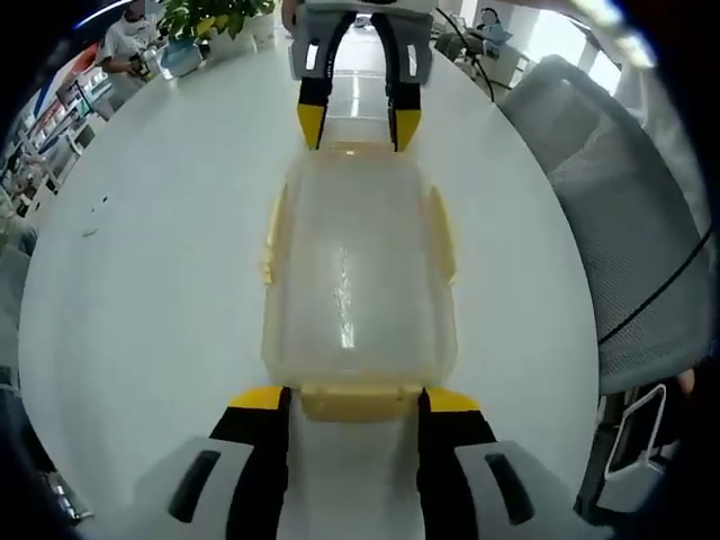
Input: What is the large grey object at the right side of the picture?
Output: It is a chair with a grey mesh back.
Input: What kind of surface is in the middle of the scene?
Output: It is a smooth white tabletop in an indoor room.
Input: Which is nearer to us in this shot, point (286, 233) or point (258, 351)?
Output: Of point (286, 233) and point (258, 351), the shallower in depth is point (258, 351).
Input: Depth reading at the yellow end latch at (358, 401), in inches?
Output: Measured from the camera, the yellow end latch at (358, 401) is 4.2 in away.
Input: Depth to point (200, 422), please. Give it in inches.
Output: From the lens, point (200, 422) is about 4.3 in away.
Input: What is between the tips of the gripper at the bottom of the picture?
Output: A yellowish end latch
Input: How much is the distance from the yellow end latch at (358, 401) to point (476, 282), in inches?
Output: The vector from the yellow end latch at (358, 401) to point (476, 282) has a length of 4.3 in.
